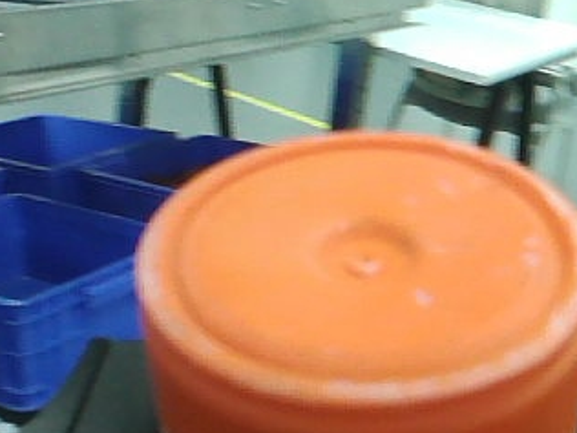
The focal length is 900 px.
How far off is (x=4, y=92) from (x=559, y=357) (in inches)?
36.50

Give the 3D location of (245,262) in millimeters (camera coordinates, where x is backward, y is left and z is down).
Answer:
(-86, 4, 4)

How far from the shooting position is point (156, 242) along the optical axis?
0.296ft

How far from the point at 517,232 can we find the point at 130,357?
4.7cm

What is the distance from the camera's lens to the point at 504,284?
3.22 inches

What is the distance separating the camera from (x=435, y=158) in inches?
3.88

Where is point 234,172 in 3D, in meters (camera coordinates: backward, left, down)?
(-0.099, 0.006, -0.005)

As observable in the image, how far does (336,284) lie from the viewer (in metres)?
0.083

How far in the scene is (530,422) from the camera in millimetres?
78

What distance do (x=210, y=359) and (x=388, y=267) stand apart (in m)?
0.019

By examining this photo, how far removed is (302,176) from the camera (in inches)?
3.84

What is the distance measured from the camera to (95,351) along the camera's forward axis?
110 mm

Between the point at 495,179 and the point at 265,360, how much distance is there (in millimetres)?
34

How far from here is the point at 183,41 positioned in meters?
1.110

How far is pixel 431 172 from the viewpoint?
96 mm

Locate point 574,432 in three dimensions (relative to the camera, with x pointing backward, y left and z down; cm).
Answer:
(-8.7, -2.7, 2.0)
